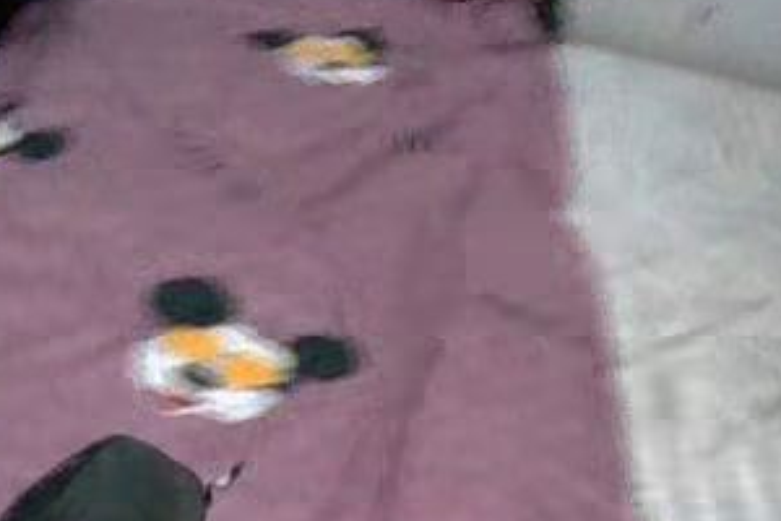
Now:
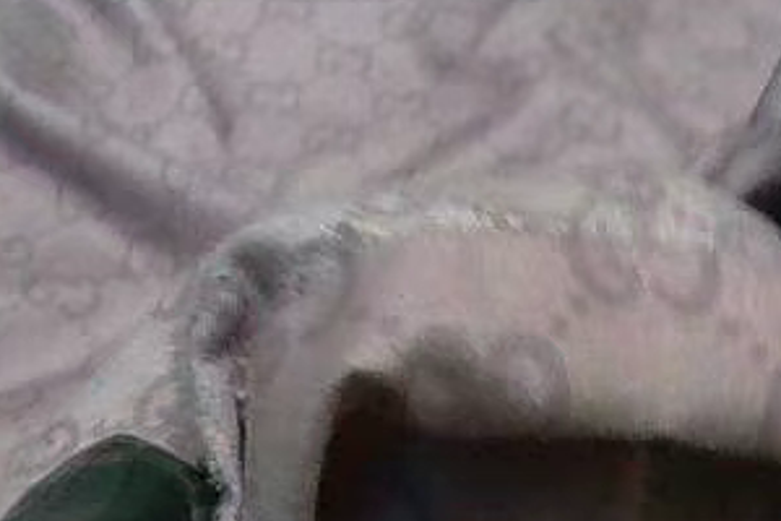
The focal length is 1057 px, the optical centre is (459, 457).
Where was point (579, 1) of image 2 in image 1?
out of view
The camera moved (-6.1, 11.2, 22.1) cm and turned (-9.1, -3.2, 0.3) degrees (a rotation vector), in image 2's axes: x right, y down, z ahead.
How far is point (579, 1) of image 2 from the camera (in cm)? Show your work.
Same point in image 1: out of view, so can't triangulate
Depth ≈ 31.2 cm
